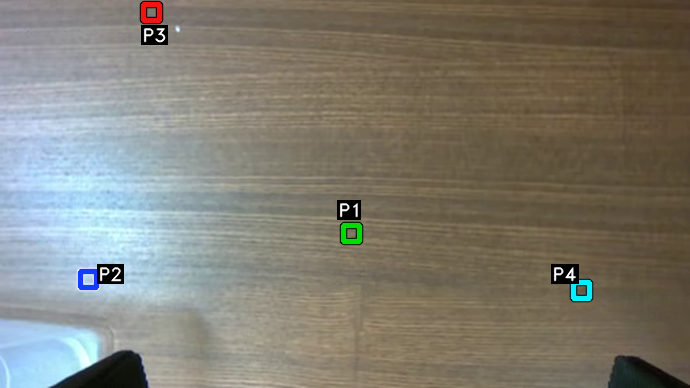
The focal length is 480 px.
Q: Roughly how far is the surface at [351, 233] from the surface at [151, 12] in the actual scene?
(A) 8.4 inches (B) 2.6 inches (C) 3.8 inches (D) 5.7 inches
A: A
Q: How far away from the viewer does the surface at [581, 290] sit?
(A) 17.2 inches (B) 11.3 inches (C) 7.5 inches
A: B
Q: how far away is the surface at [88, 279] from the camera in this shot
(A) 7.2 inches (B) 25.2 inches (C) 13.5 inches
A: C
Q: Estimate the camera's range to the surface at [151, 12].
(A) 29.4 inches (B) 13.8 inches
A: B
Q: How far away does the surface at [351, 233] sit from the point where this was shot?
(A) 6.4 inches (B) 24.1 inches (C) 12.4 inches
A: C
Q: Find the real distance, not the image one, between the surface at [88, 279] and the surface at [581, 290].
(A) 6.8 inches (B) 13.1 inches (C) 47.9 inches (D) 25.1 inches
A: B
